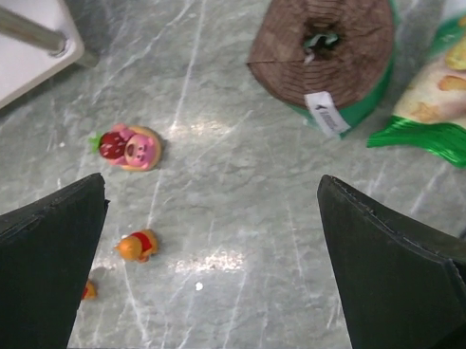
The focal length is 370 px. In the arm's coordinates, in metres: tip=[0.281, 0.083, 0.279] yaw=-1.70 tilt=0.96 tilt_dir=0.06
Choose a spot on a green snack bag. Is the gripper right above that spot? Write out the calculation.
Green snack bag: at (458, 111)
Going straight down, the gripper lands at: (283, 169)
Offset right in the picture ≈ 0.151 m
Offset up in the picture ≈ 0.050 m
Picture right, in the arm's axes = (cos(yaw), sin(yaw)) = (cos(-1.70), sin(-1.70)) = (-0.129, -0.992)
Picture up, in the arm's axes = (-sin(yaw), cos(yaw)) = (0.992, -0.129)
Move = offset right * picture right + offset up * picture up = 0.151 * (-0.129, -0.992) + 0.050 * (0.992, -0.129) = (0.030, -0.156) m
New position = tip + move = (0.281, 0.083) + (0.030, -0.156) = (0.311, -0.073) m
Distance to move = sqrt(0.030^2 + (-0.156)^2) = 0.159 m
Lined up (within 0.02 m)? 0.159 >= 0.02, so no
